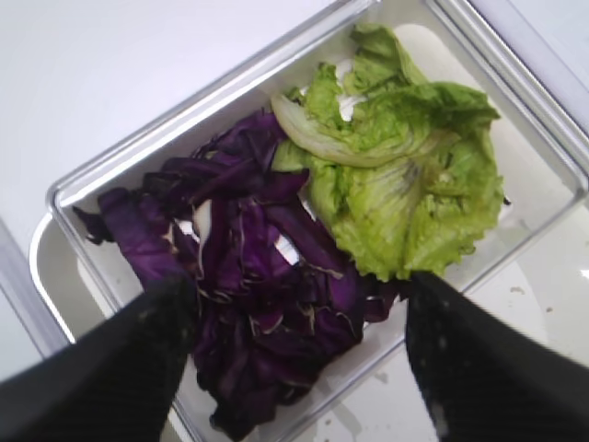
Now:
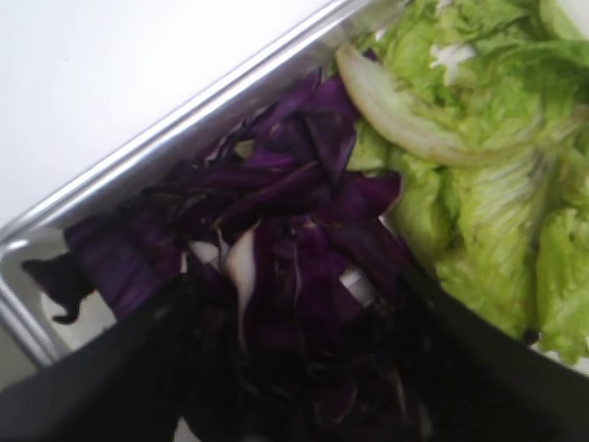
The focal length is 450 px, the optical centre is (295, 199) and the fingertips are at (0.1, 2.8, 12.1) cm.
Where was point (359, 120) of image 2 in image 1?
[286, 139]
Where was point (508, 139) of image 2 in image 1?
[386, 151]
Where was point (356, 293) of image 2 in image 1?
[287, 256]
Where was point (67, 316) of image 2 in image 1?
[94, 239]
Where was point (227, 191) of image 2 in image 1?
[197, 175]
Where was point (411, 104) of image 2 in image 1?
[317, 127]
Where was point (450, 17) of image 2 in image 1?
[350, 79]
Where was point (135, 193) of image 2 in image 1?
[140, 176]
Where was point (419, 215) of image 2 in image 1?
[324, 198]
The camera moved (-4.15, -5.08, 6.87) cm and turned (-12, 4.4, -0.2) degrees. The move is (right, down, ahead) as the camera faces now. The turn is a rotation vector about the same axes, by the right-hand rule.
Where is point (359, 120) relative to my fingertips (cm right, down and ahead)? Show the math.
Same point in image 1: (286, 139)
Lens distortion: small
With the camera's turn undone = (286, 139) rotated by (12, -4.4, 0.2) degrees = (250, 38)
Disparity in x = 250 - 359 = -109 px
Pixels from centre = 250 - 295 = -45 px
Depth = (focal length * move right - pixels from centre * move ahead) / disparity = (450 * (-4.15) - (-45) * 6.87) / (-109) = (-1867.5 - (-309.15)) / (-109) = -1558.35 / (-109) = 14.3 cm
Right of the camera = (x - centre x) * depth / focal length = (359 - 295) * 14.3 / 450 = 2.0 cm
Down from the camera = (y - centre y) * depth / focal length = (120 - 199) * 14.3 / 450 = -2.5 cm
Offset = (right, down, depth) - fingertips = (2.0, -2.5, 14.3) - (0.1, 2.8, 12.1) = (1.9, -5.3, 2.2) cm
Between the fingers? no
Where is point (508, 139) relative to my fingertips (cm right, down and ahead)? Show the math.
Same point in image 1: (386, 151)
Lens distortion: small
With the camera's turn undone = (386, 151) rotated by (12, -4.4, 0.2) degrees = (354, 54)
Disparity in x = 354 - 508 = -154 px
Pixels from centre = 354 - 295 = 59 px
Depth = (focal length * move right - pixels from centre * move ahead) / disparity = (450 * (-4.15) - 59 * 6.87) / (-154) = (-1867.5 - 405.33) / (-154) = -2272.83 / (-154) = 14.8 cm
Right of the camera = (x - centre x) * depth / focal length = (508 - 295) * 14.8 / 450 = 7.0 cm
Down from the camera = (y - centre y) * depth / focal length = (139 - 199) * 14.8 / 450 = -2.0 cm
Offset = (right, down, depth) - fingertips = (7.0, -2.0, 14.8) - (0.1, 2.8, 12.1) = (6.9, -4.8, 2.7) cm
Between the fingers? no
